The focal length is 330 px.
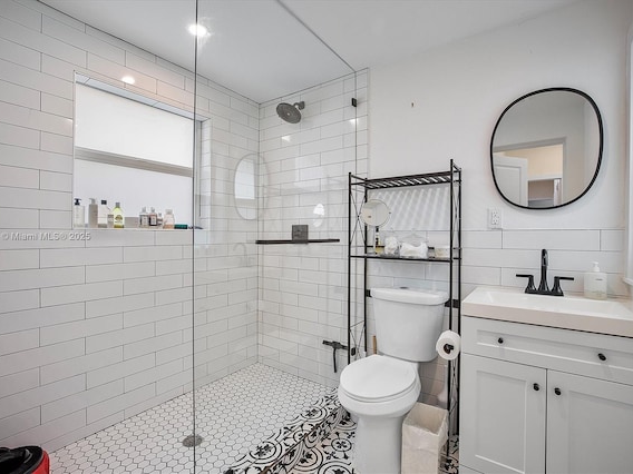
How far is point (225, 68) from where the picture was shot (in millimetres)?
1791

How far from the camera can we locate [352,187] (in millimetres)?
2440

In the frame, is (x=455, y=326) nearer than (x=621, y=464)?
No

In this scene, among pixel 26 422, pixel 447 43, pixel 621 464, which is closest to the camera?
pixel 621 464

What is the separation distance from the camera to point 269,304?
6.81 feet

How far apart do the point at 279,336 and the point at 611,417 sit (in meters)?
1.63

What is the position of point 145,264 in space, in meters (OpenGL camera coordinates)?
(-1.16, -0.19, -2.19)

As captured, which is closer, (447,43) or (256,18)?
(256,18)

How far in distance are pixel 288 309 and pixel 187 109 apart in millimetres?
1620

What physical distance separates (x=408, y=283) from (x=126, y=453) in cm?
196

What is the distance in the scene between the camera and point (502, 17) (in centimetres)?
191

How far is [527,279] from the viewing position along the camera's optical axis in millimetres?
1923

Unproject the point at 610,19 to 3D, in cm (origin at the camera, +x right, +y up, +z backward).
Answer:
(149, 111, -174)

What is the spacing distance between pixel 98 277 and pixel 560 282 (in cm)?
267

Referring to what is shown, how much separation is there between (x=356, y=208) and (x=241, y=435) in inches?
63.7

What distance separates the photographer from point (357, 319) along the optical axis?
244cm

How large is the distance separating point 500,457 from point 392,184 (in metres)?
1.61

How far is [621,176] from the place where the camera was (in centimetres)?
173

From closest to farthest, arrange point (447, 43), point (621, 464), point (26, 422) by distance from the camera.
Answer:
point (621, 464), point (26, 422), point (447, 43)

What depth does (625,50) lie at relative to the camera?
1709mm

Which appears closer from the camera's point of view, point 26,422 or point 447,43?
point 26,422

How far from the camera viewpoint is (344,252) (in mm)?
2426

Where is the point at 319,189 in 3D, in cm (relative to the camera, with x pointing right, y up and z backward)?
(2, 33, -232)
